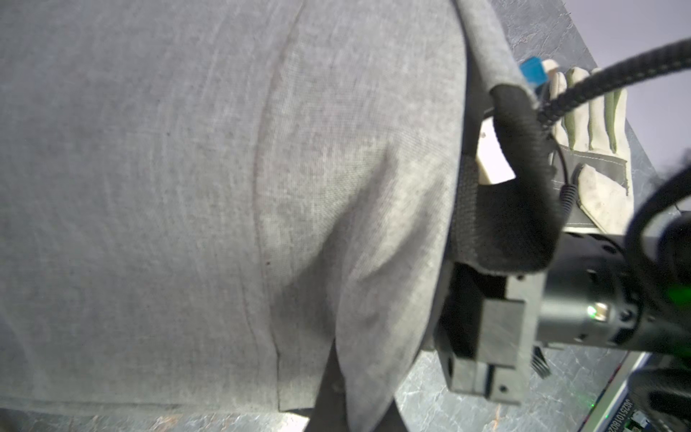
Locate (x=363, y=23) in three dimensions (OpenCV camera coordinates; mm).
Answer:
(5, -54, 73)

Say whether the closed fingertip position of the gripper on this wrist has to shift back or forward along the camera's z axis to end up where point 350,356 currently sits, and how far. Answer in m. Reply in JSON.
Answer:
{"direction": "back", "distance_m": 0.028}

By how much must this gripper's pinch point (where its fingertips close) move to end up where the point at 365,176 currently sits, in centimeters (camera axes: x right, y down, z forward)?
(0.6, -6.0, -2.7)

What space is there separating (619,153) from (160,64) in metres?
0.428

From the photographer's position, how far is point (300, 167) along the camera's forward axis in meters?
0.068

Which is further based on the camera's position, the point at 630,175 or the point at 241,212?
the point at 630,175

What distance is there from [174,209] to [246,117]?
0.111 feet

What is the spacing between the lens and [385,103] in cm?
6.7

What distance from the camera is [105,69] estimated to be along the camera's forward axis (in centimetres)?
7.4

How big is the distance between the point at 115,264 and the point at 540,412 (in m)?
0.364

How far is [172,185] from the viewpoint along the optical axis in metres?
0.071

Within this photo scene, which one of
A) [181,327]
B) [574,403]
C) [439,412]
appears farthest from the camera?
[574,403]

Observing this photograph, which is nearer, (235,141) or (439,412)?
(235,141)

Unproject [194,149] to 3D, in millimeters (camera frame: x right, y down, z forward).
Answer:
(-43, -17, 69)

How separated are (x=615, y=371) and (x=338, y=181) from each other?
40.9 centimetres

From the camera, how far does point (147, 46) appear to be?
7.5cm

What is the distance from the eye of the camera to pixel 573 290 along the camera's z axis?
0.099 metres

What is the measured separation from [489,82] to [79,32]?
129mm

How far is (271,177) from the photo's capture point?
0.226 ft

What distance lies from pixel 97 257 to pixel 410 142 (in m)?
0.101

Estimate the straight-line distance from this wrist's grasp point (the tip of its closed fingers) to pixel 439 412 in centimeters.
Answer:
18.9

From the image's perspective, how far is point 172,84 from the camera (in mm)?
72

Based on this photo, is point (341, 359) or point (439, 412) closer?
point (341, 359)

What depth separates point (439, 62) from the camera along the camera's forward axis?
70mm

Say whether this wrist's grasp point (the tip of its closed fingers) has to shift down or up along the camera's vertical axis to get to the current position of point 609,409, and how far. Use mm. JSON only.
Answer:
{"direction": "down", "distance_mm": 149}

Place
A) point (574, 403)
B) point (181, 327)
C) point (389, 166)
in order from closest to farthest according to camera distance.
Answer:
point (389, 166) → point (181, 327) → point (574, 403)

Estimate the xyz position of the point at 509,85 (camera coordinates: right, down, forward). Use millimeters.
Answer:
(47, -34, 69)
